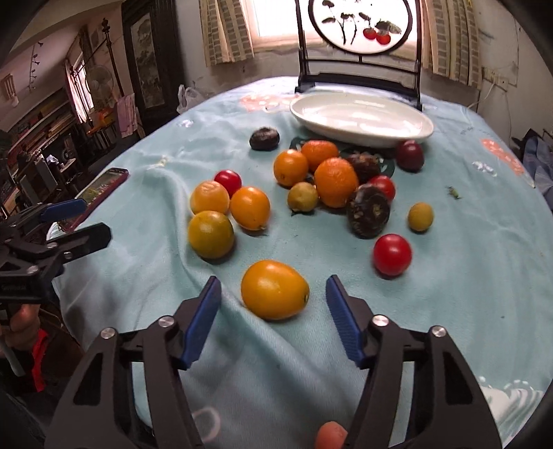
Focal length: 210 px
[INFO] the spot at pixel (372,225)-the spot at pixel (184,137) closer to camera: spot at pixel (372,225)
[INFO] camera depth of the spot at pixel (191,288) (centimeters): 14.9
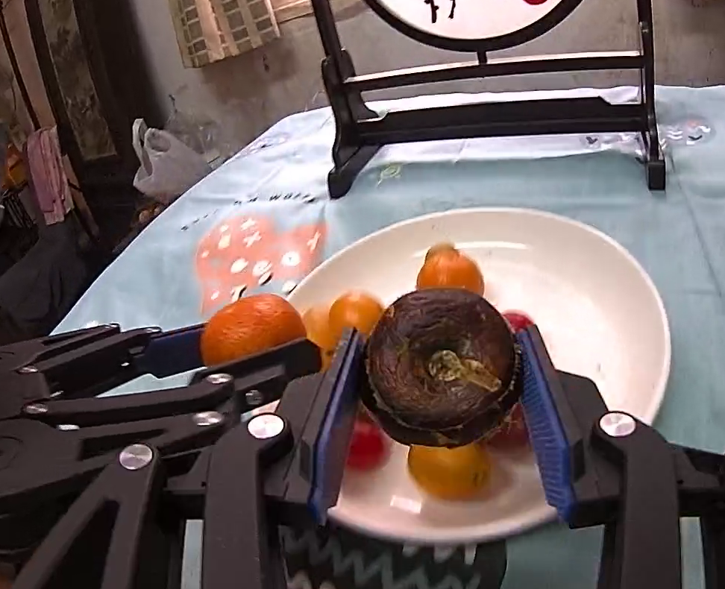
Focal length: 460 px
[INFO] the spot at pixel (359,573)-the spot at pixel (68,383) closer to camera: spot at pixel (68,383)
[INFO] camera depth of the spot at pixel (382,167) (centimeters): 52.4
